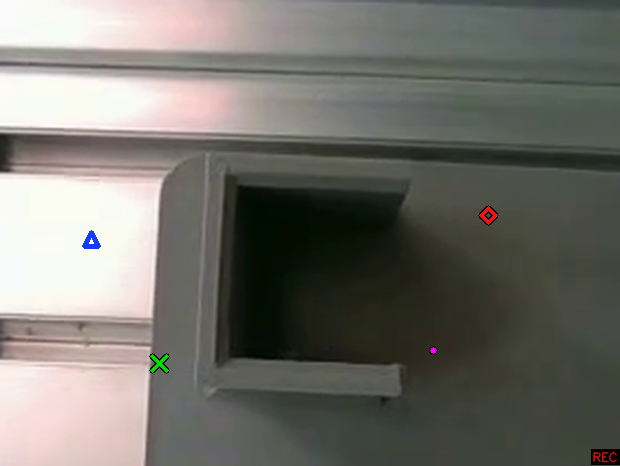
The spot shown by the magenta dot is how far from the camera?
Looks like 17.7cm.
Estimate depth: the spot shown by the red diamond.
It's about 18.2cm away.
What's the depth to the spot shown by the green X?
I'd estimate 17.7cm.
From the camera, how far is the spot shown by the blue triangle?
Looks like 18.7cm.
